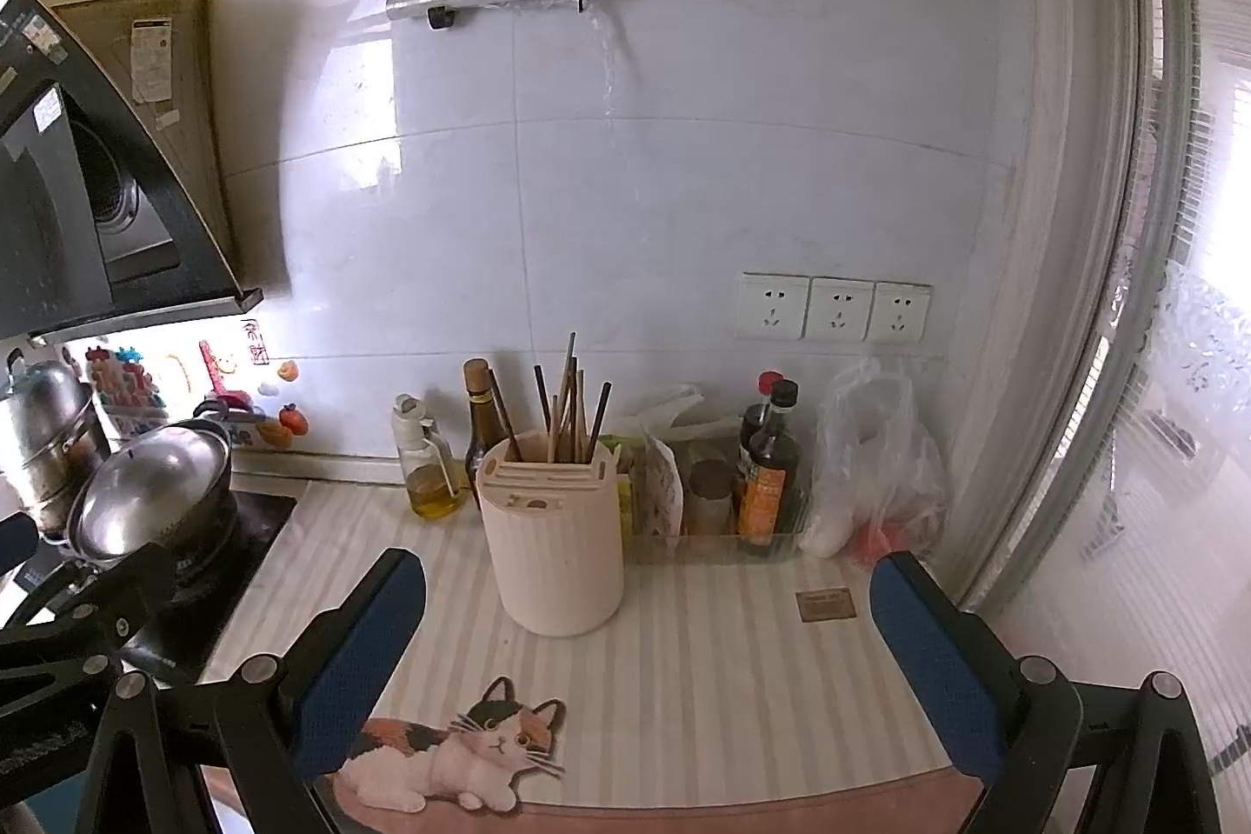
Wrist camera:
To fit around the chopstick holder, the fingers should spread 14.3 centimeters.
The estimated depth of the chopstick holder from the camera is 50.4 centimeters.
